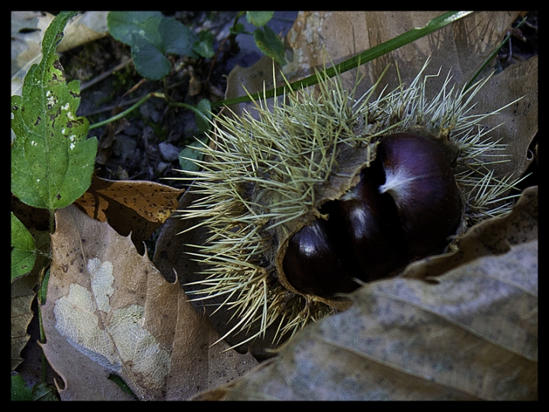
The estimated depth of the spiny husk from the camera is 16.2 centimetres.
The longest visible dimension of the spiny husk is 8.2 centimetres.
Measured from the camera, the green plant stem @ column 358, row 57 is 19.1 centimetres away.
